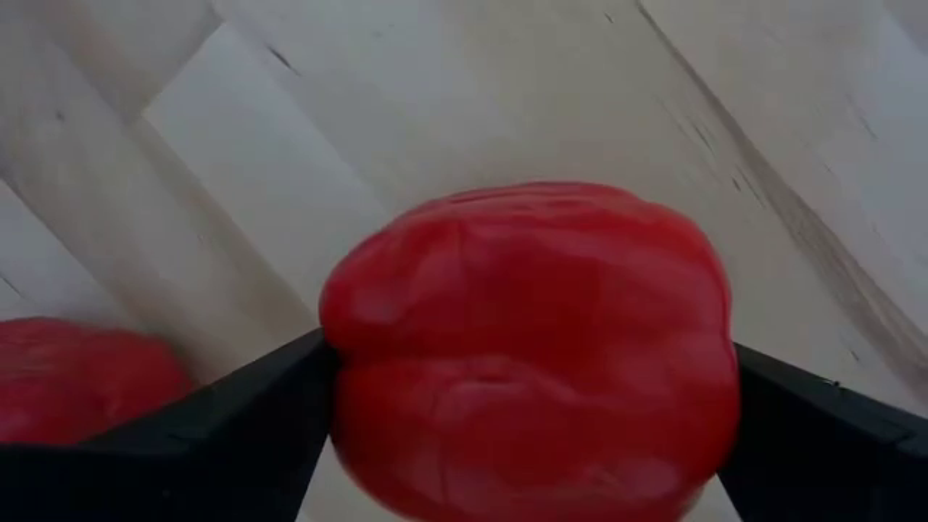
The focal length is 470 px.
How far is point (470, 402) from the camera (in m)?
0.08
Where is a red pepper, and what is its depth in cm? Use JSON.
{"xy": [348, 363], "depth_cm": 8.8}
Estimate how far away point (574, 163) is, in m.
0.13
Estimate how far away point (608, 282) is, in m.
0.07
